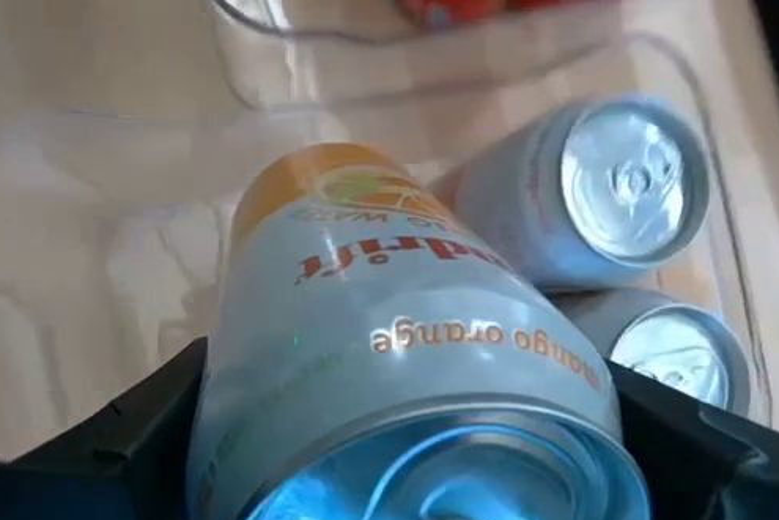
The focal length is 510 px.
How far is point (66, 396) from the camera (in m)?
0.25
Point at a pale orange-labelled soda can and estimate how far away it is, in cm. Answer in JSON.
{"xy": [409, 363], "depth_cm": 6.3}
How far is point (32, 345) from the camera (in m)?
0.25
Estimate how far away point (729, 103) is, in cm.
33.4
